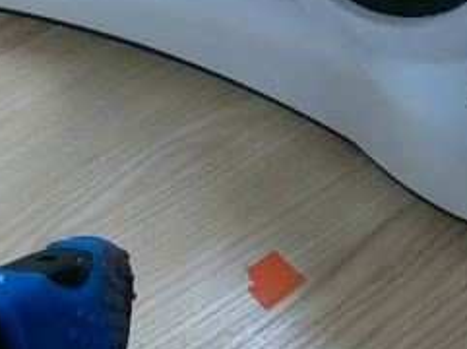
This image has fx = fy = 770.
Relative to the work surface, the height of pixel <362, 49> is 0.064 m.
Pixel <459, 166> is 0.042 m above the work surface.
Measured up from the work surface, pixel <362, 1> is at 0.074 m.
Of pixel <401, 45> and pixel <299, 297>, pixel <401, 45> is higher.
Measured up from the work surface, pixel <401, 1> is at 0.078 m.
